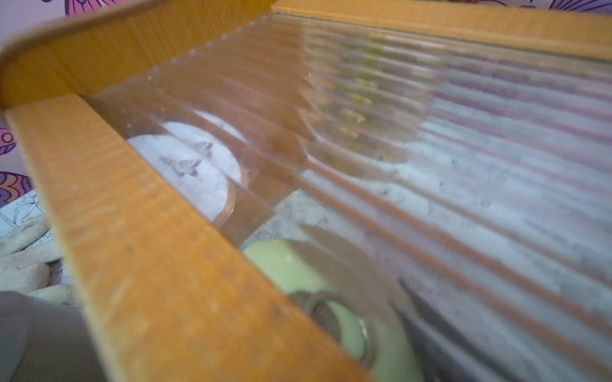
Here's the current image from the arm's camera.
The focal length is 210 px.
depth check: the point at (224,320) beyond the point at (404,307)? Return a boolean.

False

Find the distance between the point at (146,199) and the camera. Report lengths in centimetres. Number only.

7.4

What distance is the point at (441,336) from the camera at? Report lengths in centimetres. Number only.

7.0

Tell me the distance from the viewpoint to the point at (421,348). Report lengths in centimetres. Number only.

6.5

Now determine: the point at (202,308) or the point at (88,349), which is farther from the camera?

point at (88,349)

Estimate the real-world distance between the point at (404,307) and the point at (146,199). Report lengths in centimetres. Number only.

9.6

